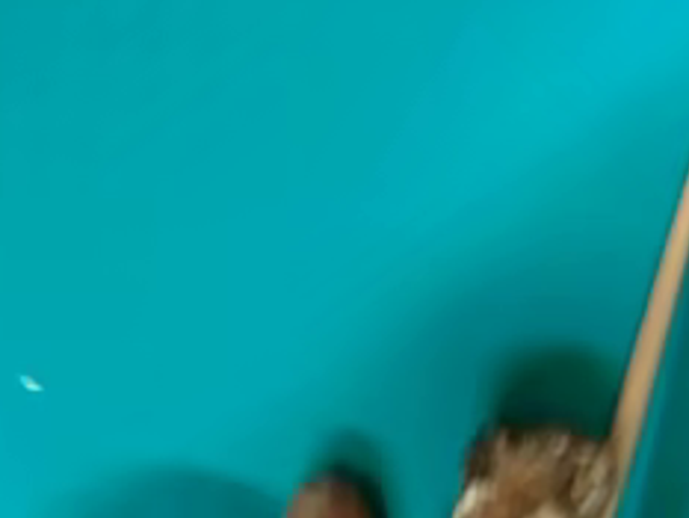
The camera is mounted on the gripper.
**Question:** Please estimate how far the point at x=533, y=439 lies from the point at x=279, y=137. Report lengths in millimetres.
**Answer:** 108 millimetres.

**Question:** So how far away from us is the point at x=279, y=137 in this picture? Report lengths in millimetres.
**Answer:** 272 millimetres.

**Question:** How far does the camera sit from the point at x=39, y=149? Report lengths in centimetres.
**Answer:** 29.8 centimetres.

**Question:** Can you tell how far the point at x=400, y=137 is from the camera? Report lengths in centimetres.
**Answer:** 26.2 centimetres.

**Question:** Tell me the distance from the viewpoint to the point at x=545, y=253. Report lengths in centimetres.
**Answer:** 25.2 centimetres.

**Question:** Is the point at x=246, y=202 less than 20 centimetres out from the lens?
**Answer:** Nope.

